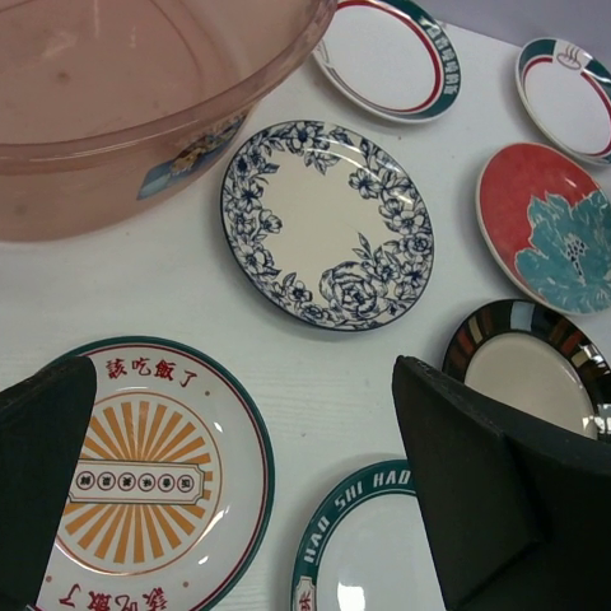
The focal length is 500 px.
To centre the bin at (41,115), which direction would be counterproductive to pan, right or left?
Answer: right
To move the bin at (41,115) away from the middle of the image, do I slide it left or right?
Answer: left
